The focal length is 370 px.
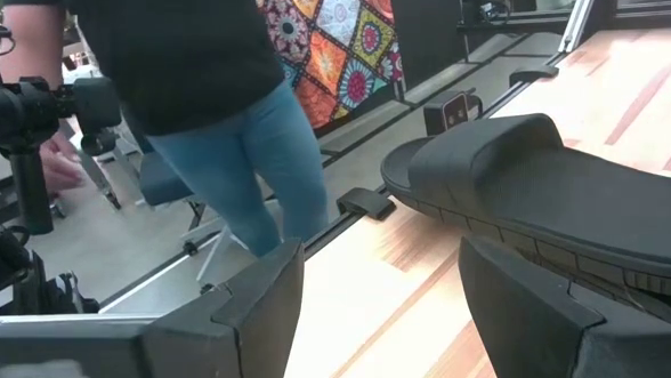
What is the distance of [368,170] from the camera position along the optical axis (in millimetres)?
2099

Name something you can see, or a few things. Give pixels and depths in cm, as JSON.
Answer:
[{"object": "black slides", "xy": [554, 195], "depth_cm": 23.0}]

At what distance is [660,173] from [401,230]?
0.223 meters

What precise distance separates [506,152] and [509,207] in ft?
0.125

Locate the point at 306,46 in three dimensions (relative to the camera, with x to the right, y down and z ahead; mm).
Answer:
(-168, -834, 2160)

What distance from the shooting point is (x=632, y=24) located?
603 millimetres

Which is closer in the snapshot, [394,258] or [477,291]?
[477,291]

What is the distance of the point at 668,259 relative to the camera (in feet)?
0.565

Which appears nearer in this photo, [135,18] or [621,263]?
[621,263]

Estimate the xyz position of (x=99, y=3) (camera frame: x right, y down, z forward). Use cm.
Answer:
(-37.7, -29.6, 59.8)

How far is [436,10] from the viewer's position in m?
2.880

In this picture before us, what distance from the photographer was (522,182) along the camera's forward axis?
0.804ft

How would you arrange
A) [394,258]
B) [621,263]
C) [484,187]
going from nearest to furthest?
1. [621,263]
2. [484,187]
3. [394,258]

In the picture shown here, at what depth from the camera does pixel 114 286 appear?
1846 millimetres

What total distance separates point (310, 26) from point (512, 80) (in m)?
1.829

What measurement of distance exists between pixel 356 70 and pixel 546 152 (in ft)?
7.697

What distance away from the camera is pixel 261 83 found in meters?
0.775

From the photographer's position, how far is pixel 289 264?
86 millimetres
